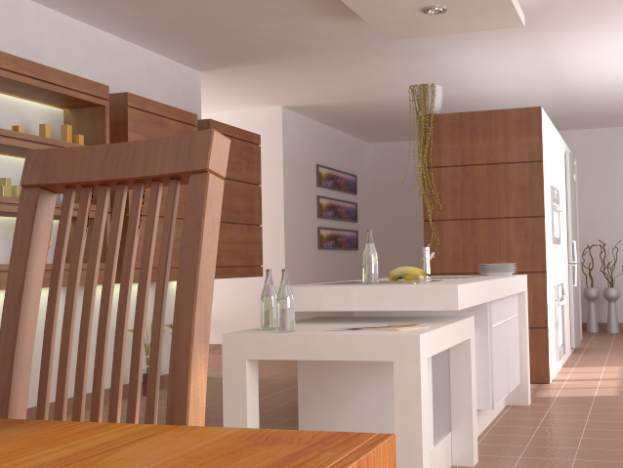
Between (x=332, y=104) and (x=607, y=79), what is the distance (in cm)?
267

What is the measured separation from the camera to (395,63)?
6.94 m

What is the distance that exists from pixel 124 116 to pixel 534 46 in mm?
3074

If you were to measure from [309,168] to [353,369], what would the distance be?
20.0 ft

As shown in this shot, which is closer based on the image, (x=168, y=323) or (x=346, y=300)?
(x=346, y=300)

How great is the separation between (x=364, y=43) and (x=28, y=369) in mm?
5401

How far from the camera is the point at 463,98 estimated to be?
8460 mm

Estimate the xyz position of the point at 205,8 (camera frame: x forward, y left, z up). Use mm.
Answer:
(5431, 656, 1403)

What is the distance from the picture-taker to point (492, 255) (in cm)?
628

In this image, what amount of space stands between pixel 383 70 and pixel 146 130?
2351 mm

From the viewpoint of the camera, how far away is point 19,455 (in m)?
0.72

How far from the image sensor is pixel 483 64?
7035mm

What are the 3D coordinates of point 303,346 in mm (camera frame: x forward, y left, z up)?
(3047, 28, -394)

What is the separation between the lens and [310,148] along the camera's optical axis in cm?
949

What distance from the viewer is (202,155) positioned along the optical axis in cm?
109

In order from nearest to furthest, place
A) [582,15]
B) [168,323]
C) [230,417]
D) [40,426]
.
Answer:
[40,426]
[230,417]
[582,15]
[168,323]

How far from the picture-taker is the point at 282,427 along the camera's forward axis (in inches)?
188

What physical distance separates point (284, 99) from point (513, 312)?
4113 mm

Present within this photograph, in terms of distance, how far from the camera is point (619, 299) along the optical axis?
409 inches

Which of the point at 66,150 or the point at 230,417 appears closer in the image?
the point at 66,150

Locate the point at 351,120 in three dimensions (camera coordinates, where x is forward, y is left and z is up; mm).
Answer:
(9712, -447, 1273)

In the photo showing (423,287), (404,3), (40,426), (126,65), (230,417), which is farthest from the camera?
(126,65)

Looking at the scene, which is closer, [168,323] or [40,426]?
[40,426]
